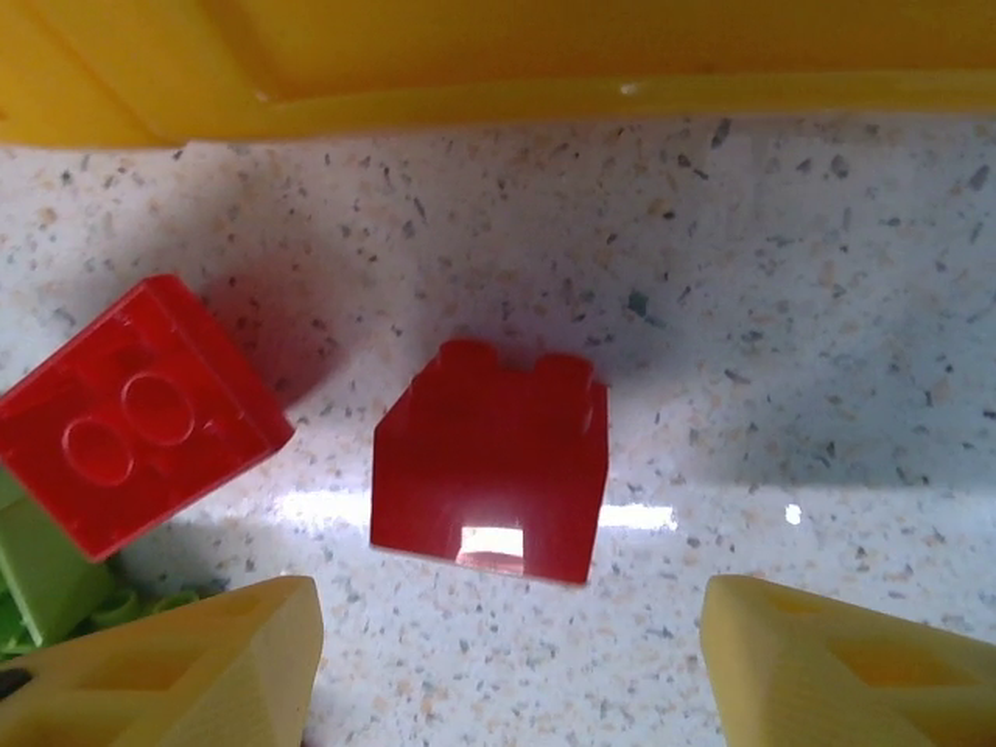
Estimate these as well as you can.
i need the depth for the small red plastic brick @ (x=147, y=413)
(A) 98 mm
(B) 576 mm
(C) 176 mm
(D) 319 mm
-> A
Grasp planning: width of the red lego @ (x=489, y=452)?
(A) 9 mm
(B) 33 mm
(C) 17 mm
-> B
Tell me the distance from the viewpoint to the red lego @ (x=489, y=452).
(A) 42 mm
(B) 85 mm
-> B
